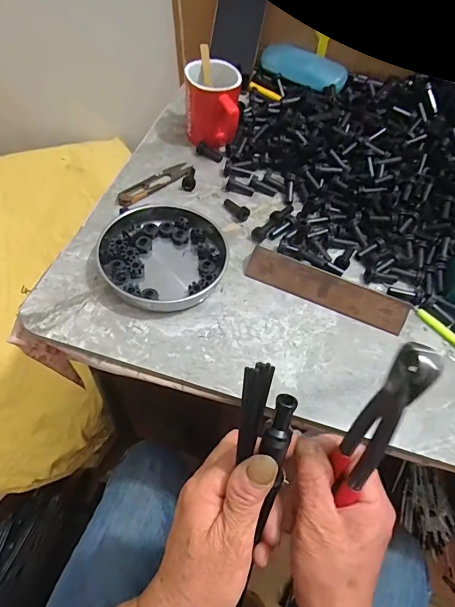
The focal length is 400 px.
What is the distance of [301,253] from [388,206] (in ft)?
0.499

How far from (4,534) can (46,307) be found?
2.319 feet

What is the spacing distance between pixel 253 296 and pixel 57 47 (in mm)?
886

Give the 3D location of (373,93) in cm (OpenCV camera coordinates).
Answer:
(22.9, -32.8, 63.4)

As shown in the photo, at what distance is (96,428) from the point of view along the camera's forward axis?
2.711 ft

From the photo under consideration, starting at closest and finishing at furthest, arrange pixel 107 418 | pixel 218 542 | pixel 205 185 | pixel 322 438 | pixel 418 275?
1. pixel 218 542
2. pixel 322 438
3. pixel 418 275
4. pixel 205 185
5. pixel 107 418

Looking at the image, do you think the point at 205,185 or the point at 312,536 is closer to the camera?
the point at 312,536

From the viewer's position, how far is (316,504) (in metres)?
0.255

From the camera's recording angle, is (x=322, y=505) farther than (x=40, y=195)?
No

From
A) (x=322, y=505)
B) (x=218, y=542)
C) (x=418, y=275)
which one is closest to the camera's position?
(x=218, y=542)

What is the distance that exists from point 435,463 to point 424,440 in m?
0.025

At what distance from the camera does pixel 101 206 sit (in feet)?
1.718

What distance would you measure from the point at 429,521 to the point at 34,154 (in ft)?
4.299

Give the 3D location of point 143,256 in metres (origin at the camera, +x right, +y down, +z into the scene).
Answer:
(-0.098, -0.054, 0.470)

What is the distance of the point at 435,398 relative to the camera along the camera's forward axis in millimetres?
403

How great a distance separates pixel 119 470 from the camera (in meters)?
0.606

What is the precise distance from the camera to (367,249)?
50.4 centimetres

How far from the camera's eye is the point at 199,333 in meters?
0.423

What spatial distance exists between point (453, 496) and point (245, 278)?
3.242 feet

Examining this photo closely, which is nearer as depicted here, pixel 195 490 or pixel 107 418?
pixel 195 490

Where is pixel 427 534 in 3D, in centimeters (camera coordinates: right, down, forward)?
(51.8, 59.7, 102.3)

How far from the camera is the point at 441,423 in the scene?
0.391 m

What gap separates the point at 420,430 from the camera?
38.4 cm
